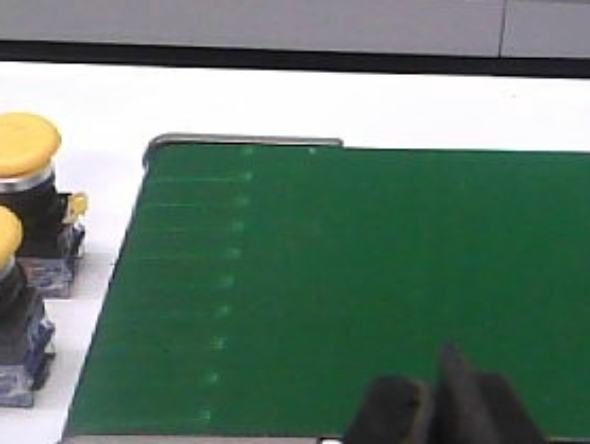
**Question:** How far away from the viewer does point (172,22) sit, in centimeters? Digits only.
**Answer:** 60.1

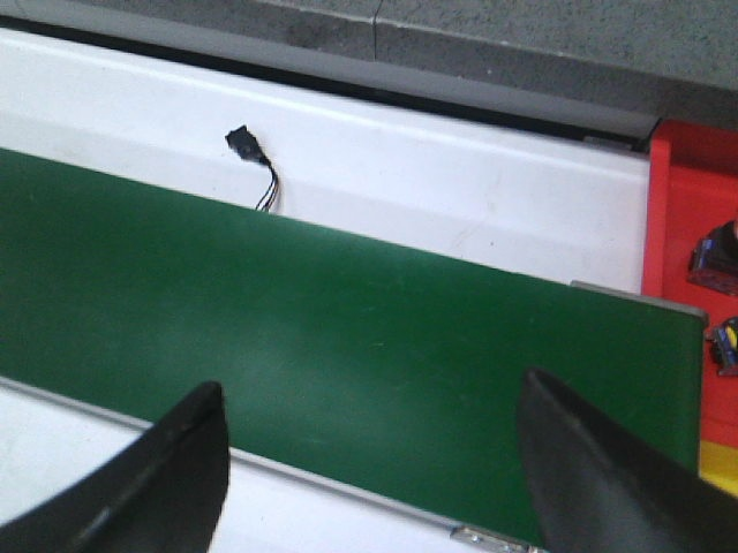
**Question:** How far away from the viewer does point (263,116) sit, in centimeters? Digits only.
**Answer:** 48.5

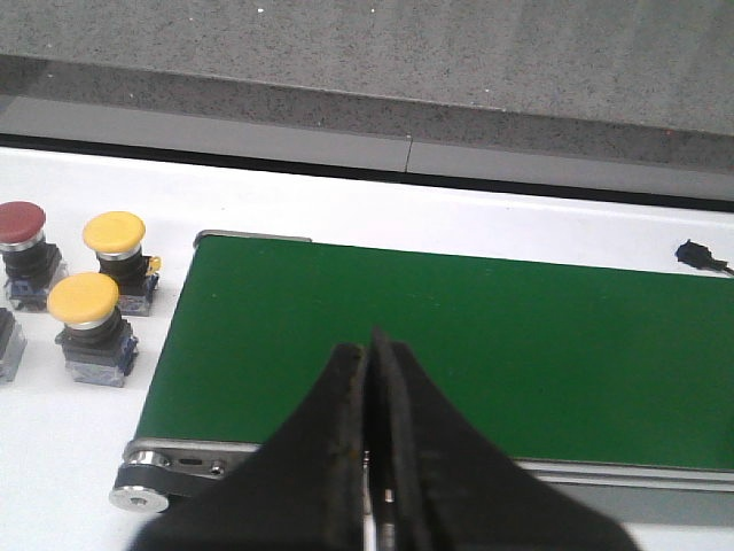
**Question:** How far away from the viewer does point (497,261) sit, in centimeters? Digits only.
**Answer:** 40.4

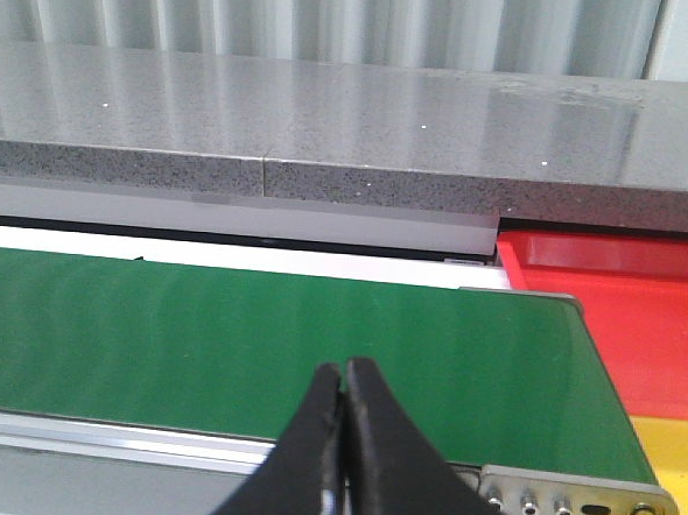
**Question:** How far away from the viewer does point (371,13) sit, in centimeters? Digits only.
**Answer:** 97.0

